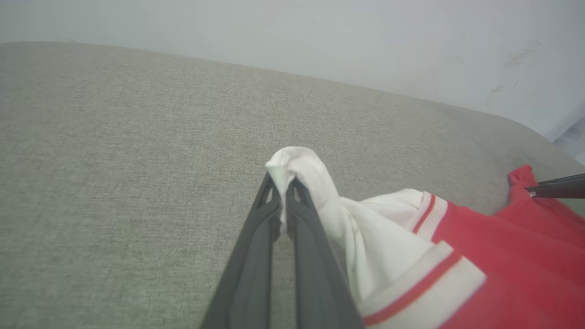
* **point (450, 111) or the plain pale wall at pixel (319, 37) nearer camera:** Point (450, 111)
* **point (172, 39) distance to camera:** 477 mm
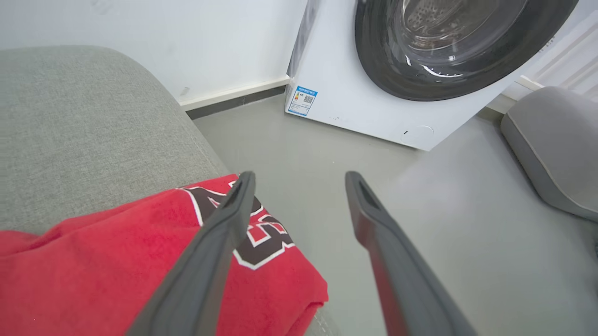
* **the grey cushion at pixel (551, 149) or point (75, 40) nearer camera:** Point (75, 40)
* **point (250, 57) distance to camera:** 611 mm
